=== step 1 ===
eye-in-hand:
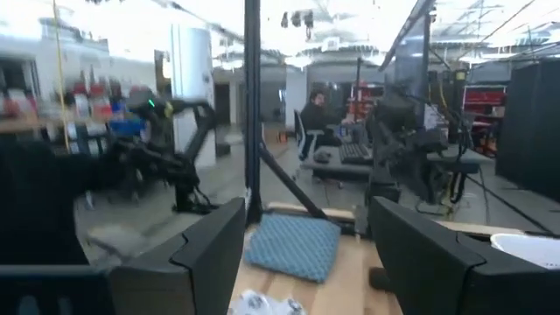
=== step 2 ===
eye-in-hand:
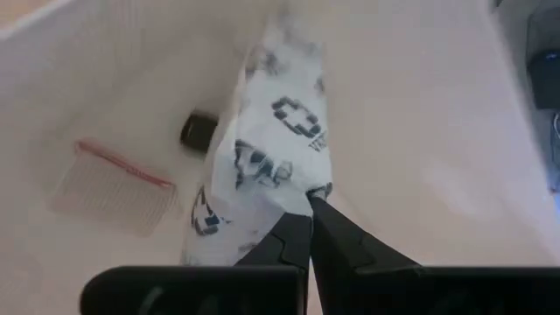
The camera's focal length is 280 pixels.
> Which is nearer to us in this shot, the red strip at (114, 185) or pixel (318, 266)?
Pixel (318, 266) is closest.
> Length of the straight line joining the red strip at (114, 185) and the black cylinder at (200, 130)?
My estimate is 0.3 feet.
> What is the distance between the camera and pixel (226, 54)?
It's roughly 1.0 feet from the lens.
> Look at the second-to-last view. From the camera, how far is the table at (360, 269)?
Close to 2.1 feet.
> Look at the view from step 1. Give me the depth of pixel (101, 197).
Approximately 11.9 feet.
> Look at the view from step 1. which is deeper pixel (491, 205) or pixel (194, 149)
I'd go with pixel (491, 205).
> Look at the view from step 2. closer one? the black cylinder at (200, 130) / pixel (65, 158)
Pixel (65, 158), by the look of it.
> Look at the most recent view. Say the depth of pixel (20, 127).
I'd estimate 0.7 feet.
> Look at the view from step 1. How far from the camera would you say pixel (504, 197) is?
12.1 feet, roughly.
